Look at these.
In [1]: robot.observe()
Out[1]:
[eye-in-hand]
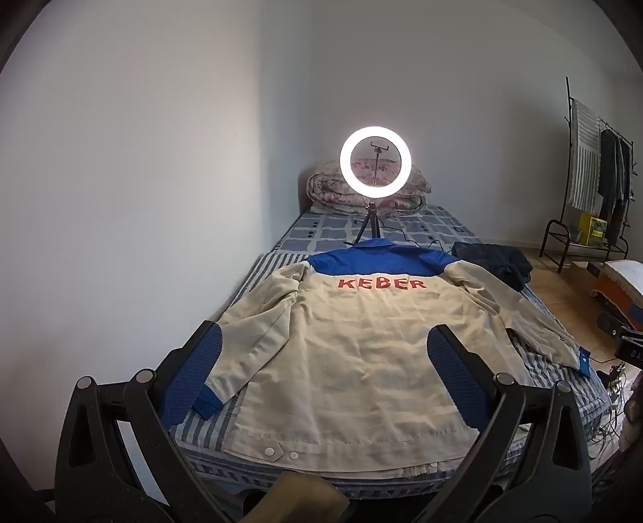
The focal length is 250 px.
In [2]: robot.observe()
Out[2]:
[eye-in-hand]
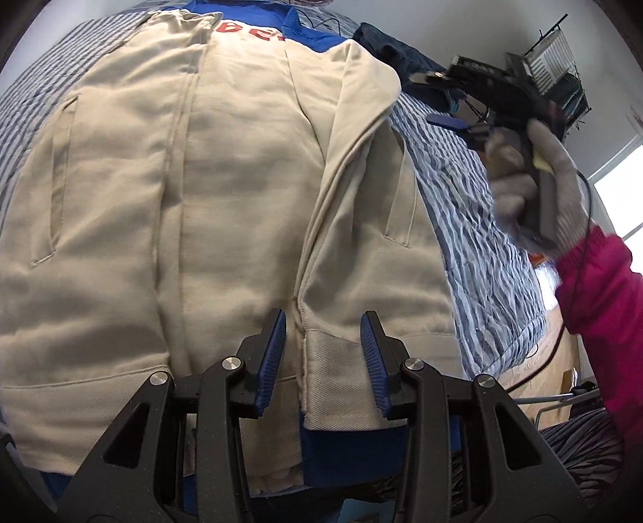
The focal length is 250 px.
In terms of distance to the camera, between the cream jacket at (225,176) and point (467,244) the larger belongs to point (467,244).
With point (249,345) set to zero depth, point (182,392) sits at -23 mm.
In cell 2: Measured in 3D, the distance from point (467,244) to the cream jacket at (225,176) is 252 mm.
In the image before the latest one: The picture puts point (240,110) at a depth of 655 mm.
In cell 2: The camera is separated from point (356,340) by 123 mm.
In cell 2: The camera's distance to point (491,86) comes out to 159 mm.
